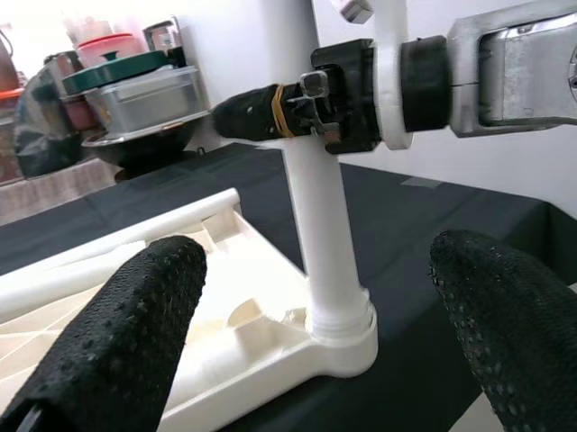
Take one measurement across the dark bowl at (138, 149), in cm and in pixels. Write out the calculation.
Actual span ≈ 23.8 cm
Edge pixels: (96, 156), (189, 141)
Span in the image = √((189 − 96)² + (156 − 141)²) = 94 px
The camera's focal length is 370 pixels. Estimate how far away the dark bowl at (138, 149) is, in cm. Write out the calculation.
Depth = focal length × actual span / span in the image = 370 × 23.8 / 94 = 93.7 cm
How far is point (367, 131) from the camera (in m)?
0.18
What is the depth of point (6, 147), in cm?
100.3
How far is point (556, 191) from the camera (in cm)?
42.5
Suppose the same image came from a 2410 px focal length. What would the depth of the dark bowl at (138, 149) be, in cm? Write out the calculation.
Depth = focal length × actual span / span in the image = 2410 × 23.8 / 94 = 610.2 cm
